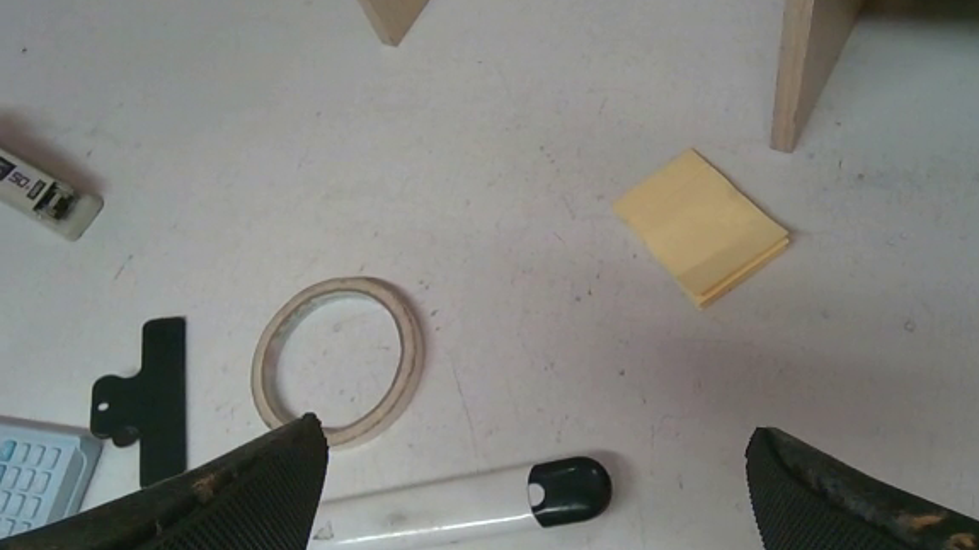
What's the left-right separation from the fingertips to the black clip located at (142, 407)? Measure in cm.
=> left 21.4 cm
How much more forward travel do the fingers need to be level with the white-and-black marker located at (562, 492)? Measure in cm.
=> 5.6 cm
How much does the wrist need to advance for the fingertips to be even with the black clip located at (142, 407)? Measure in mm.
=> 124 mm
